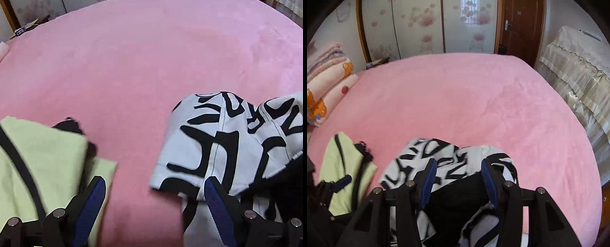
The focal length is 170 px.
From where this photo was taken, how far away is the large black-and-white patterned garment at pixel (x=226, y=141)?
roughly 15.7 cm
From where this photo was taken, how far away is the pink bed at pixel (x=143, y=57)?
roughly 34.7 cm
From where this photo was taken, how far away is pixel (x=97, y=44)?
roughly 42.5 cm
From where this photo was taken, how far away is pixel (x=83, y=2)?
roughly 124.3 cm
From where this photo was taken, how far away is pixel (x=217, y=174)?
roughly 14.3 cm
